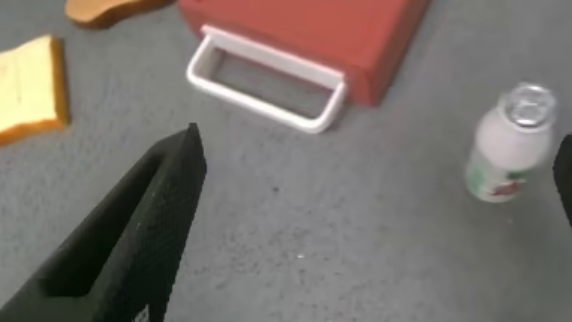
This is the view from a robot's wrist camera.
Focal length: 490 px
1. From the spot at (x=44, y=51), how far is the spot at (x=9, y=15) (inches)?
4.1 inches.
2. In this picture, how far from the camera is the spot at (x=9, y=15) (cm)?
61.3 centimeters.
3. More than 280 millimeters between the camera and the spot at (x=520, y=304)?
Yes.
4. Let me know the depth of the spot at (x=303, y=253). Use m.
0.428 meters.
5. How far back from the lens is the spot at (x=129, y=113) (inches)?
20.6 inches.
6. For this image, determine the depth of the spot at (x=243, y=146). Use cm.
47.9 centimeters.
